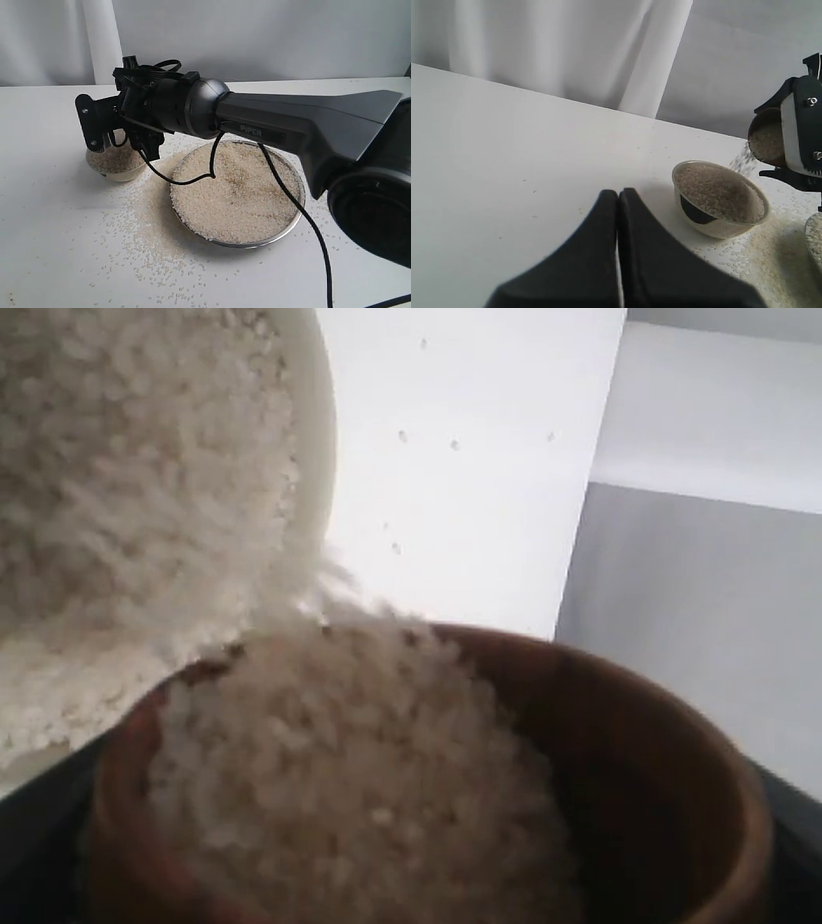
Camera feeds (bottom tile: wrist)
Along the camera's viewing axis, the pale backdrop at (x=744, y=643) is 41 cm out.
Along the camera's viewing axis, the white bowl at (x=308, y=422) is 18 cm out.
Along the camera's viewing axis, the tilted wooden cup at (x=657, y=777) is 11 cm out.
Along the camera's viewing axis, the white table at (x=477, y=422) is 31 cm out.
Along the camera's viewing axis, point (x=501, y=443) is 33 cm out.
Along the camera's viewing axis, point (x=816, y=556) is 39 cm out.
